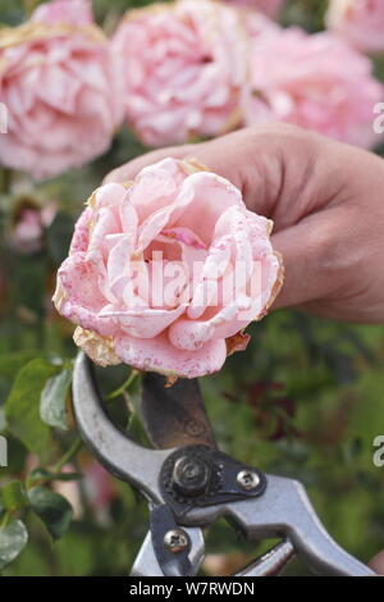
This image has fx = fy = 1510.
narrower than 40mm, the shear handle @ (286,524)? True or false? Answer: True.
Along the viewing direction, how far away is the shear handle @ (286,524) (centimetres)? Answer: The depth is 56.4cm.
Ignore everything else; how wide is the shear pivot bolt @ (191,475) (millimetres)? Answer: I'd estimate 15mm.
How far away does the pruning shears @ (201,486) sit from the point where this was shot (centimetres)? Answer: Somewhere near 56.6cm.
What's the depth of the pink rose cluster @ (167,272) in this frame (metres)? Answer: The pink rose cluster @ (167,272) sits about 0.509m away.
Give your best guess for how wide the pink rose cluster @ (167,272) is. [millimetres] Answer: Around 73mm, I'd say.
